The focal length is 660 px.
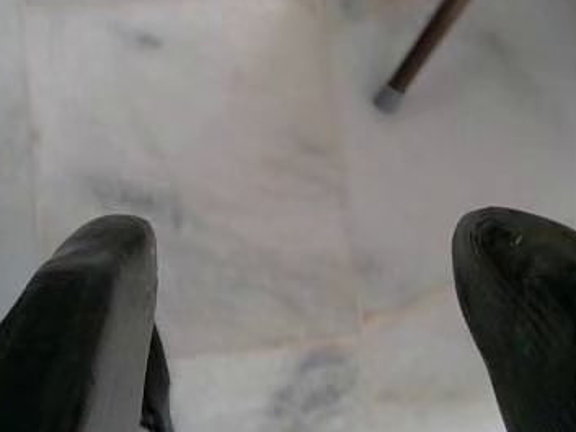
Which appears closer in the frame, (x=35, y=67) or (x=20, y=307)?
(x=20, y=307)

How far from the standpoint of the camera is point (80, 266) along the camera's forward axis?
7.3 cm

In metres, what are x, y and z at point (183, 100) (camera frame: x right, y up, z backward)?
(-0.112, 0.123, -0.693)

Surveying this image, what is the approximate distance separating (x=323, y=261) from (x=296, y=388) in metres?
0.127

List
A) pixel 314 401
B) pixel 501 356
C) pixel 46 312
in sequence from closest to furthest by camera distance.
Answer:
pixel 46 312 → pixel 501 356 → pixel 314 401

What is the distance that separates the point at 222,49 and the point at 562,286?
0.672 metres

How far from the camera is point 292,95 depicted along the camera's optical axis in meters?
0.717

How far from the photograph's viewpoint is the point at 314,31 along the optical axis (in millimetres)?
730

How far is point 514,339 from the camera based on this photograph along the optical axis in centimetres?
8.5

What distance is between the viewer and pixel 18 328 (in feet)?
0.207

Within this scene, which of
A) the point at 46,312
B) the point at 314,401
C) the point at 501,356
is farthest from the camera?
the point at 314,401

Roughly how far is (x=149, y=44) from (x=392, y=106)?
0.270 metres

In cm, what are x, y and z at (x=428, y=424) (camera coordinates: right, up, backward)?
(13.4, -20.2, -66.6)

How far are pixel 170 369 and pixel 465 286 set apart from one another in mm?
574

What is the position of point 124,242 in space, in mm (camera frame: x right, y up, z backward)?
(-21, -3, -82)

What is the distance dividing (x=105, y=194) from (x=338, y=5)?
13.01 inches

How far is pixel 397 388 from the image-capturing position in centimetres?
66.6

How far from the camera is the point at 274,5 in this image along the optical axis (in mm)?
726

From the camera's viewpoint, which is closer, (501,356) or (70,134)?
(501,356)

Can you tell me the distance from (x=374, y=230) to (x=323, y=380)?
6.23 inches

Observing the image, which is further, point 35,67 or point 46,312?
point 35,67

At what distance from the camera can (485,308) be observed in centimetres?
9.4

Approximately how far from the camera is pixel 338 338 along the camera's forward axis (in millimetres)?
664
